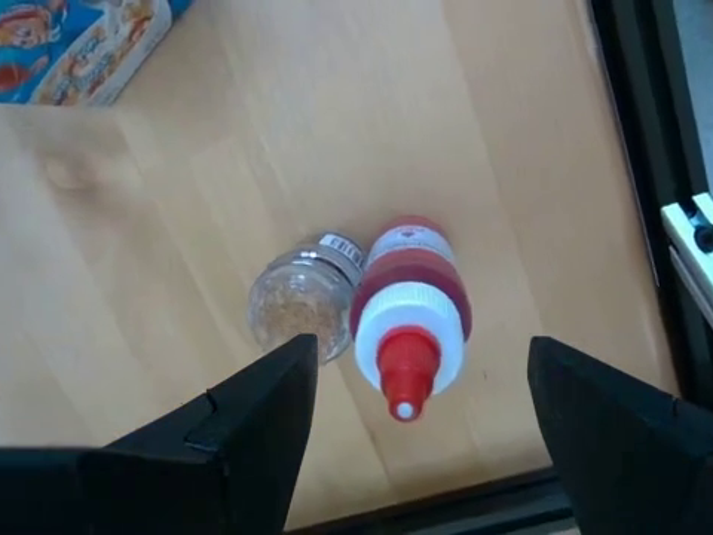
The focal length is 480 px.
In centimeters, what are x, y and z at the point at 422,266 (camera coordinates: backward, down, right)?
(-13.2, 0.0, 1.8)

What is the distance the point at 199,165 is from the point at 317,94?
5.9 cm

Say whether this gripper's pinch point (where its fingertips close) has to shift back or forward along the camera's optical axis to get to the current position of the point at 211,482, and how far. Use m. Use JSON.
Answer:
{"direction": "back", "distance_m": 0.052}

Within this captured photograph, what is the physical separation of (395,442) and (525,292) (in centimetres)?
9.6

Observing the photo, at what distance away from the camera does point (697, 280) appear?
178 mm

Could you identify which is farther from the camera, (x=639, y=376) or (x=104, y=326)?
(x=104, y=326)

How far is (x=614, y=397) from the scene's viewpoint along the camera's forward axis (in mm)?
72

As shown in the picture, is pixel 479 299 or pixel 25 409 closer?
pixel 479 299

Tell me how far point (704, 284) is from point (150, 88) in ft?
0.763

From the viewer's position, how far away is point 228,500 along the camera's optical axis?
2.41 inches

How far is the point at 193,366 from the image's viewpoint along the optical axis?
23.6 centimetres

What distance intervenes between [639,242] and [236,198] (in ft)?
0.564

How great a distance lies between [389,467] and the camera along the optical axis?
0.780 feet

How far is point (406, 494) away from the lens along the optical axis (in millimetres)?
241

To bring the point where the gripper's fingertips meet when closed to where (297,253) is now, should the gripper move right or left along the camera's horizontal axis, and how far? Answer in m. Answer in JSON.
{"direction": "left", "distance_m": 0.036}

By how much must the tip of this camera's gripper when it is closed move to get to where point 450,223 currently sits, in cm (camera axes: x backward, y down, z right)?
(-9.3, -3.9, 2.5)

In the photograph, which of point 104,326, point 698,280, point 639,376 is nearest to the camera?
point 698,280

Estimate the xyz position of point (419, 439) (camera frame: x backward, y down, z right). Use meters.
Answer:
(-0.231, 0.083, 0.031)

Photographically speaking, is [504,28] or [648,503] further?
[504,28]

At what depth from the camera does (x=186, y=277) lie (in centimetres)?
22.4

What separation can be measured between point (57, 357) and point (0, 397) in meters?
0.044

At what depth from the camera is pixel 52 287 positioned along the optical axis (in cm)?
23.3

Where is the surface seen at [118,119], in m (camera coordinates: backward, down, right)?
(-0.208, -0.063, -0.101)

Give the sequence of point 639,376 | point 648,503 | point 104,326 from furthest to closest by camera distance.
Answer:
point 104,326 > point 639,376 > point 648,503

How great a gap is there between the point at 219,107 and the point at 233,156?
0.067ft

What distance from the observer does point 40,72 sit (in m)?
0.155

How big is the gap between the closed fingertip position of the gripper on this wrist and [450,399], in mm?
126
